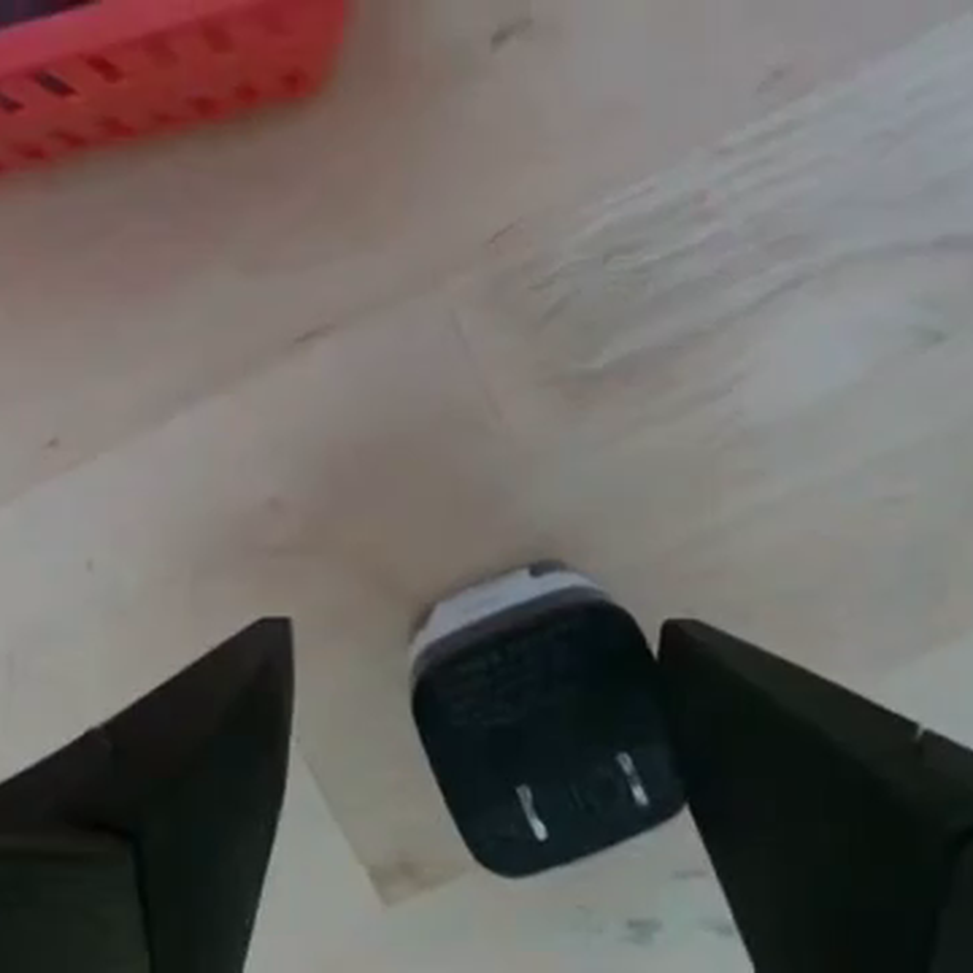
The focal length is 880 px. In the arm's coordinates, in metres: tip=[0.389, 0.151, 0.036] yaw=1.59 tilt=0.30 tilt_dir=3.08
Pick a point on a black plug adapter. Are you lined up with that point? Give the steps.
Black plug adapter: pixel (536, 725)
Going straight down, the gripper lands at: (471, 642)
Offset right in the picture ~ 0.008 m
Offset up in the picture ~ -0.010 m
Picture right, in the arm's axes = (cos(yaw), sin(yaw)) = (cos(1.59), sin(1.59)) = (-0.019, 1.000)
Picture up, in the arm's axes = (-sin(yaw), cos(yaw)) = (-1.000, -0.019)
Move = offset right * picture right + offset up * picture up = 0.008 * (-0.019, 1.000) + (-0.010) * (-1.000, -0.019) = (0.010, 0.008) m
New position = tip + move = (0.389, 0.151) + (0.010, 0.008) = (0.399, 0.159) m
Length of the move = sqrt(0.010**2 + 0.008**2) = 0.013 m
Lined up (within 0.02 m)? 0.013 < 0.02, so yes
